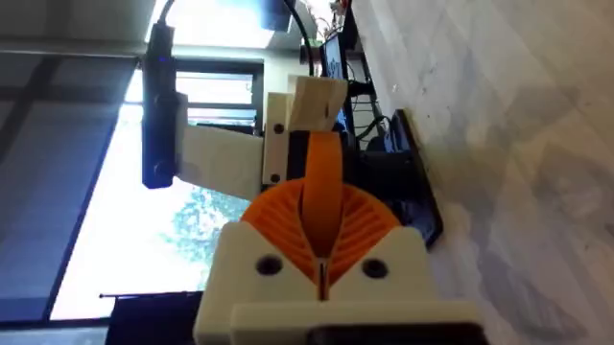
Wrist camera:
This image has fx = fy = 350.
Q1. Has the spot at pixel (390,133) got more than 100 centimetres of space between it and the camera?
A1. No.

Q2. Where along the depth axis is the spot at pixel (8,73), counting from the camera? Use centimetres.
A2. 377.3 centimetres.

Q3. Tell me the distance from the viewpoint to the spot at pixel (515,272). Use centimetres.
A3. 27.8 centimetres.

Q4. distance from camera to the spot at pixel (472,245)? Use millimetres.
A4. 338 millimetres.

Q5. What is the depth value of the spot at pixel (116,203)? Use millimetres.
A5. 3135 millimetres.

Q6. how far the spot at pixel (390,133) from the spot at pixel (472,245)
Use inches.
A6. 10.2 inches.

